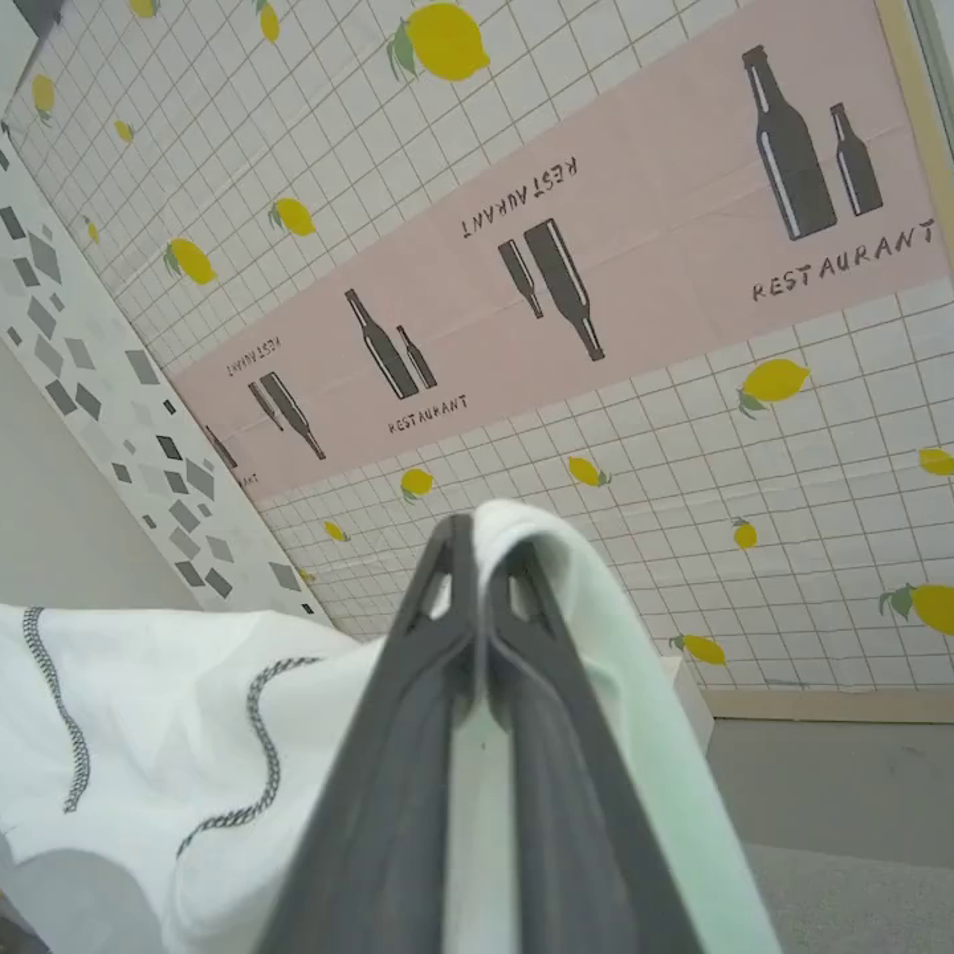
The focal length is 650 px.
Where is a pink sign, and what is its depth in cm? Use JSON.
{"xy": [708, 213], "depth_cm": 70.3}
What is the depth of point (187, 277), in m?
1.14
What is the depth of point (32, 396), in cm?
163.5
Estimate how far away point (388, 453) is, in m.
1.12
